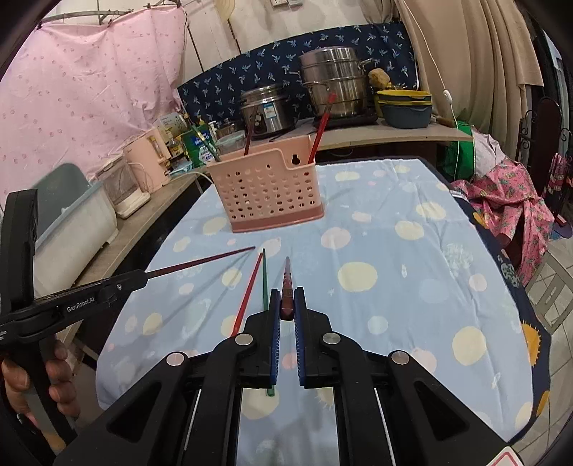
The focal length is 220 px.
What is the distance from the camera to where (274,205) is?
39.6cm

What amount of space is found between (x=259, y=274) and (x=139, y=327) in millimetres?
236

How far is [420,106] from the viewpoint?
595 millimetres

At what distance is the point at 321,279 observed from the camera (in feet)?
0.978

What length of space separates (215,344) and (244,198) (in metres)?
0.250

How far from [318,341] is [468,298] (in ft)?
0.824

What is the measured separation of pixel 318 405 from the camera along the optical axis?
174 millimetres

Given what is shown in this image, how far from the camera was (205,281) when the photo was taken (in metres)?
0.353

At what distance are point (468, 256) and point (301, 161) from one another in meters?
0.332

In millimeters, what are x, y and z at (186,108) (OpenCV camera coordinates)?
(-685, -894, 1189)

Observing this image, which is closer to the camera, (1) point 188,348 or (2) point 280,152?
(1) point 188,348

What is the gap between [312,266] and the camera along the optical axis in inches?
12.53

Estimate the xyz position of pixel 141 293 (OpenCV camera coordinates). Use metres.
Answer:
(-0.294, 0.106, 0.368)

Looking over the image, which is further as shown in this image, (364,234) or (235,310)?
(364,234)

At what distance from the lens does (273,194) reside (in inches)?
15.05

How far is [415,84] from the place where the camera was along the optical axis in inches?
30.99

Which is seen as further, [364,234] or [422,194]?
[422,194]
